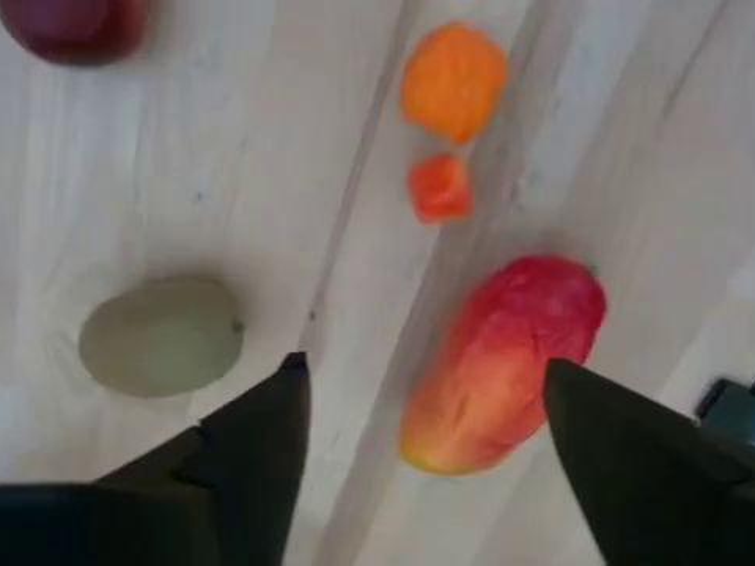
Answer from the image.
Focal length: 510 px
Would a 0.05 meters advance of the TCP along its approach vector fall short of the red-orange-yellow oblong fruit near 500,362? (Y/N) Y
Lateral offset, tool tip to the red-orange-yellow oblong fruit near 500,362? Give it in m. Round it. Count right as positive. +0.04
